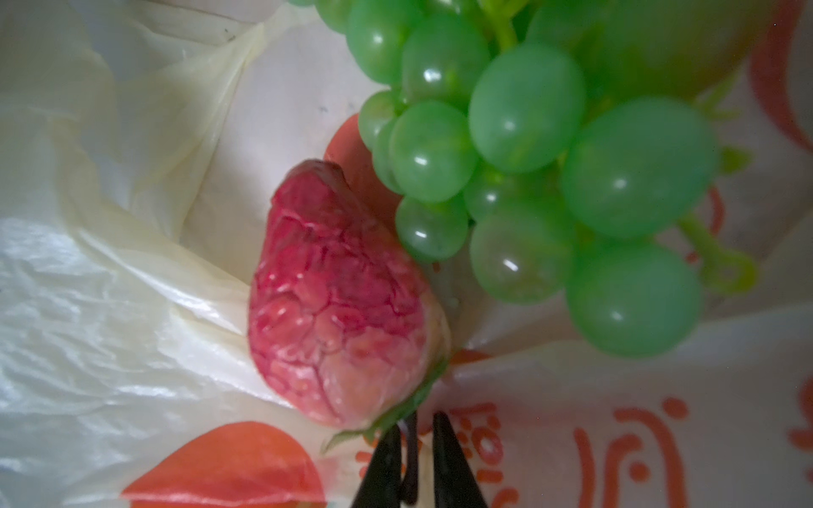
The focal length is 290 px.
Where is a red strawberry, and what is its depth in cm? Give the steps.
Location: (338, 307)
Edges: (266, 230), (403, 401)
Span in pixels = √((403 − 266)² + (401 − 230)²) = 219 px
Real span ≈ 5.1 cm
Depth = focal length × real span ÷ span in pixels = 290 × 5.1 ÷ 219 = 6.8 cm
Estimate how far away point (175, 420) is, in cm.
9.2
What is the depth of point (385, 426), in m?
0.070
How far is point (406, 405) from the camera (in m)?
0.070
